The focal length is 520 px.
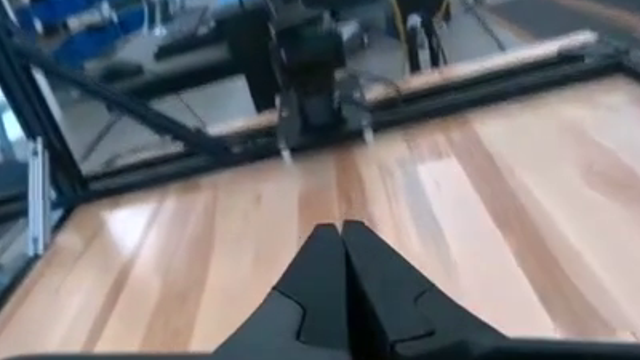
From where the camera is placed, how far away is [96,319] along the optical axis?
18.66 inches

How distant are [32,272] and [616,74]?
2.436 feet

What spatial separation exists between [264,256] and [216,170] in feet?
0.770

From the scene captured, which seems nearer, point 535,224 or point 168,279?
point 535,224

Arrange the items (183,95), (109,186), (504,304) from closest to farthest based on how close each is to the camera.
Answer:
(504,304) < (109,186) < (183,95)

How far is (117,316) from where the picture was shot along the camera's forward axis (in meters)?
0.472

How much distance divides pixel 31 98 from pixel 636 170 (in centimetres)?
68.0

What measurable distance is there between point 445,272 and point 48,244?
1.619 feet

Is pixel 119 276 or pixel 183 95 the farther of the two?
pixel 183 95

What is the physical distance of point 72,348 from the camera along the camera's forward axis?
0.445 m

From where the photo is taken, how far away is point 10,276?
0.581m

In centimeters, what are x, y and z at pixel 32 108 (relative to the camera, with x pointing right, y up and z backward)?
(-37.6, 9.4, -64.4)

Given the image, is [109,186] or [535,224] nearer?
[535,224]

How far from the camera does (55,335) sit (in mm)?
467

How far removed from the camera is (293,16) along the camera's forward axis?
0.605 m

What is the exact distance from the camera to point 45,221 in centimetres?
63.8

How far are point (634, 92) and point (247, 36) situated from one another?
68.8 centimetres

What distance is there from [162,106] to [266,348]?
1.073 metres

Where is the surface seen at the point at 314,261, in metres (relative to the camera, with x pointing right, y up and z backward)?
(-0.001, -0.013, -0.086)

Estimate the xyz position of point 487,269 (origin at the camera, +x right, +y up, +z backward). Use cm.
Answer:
(12.8, -6.9, -41.2)

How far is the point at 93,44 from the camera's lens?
531.8 centimetres

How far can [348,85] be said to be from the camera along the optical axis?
69.2 centimetres

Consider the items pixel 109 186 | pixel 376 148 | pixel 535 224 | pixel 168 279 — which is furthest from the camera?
pixel 109 186
